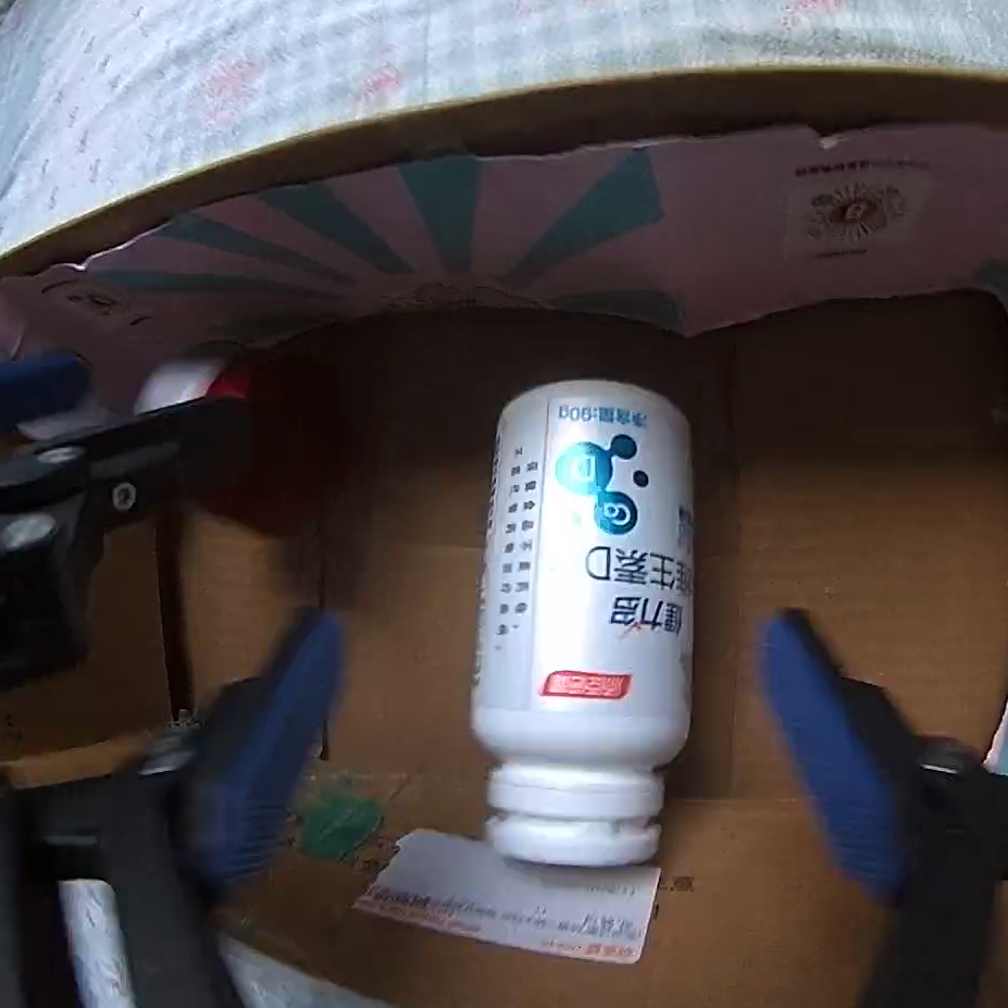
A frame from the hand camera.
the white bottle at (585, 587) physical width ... 47 mm
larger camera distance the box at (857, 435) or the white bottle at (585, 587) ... the box
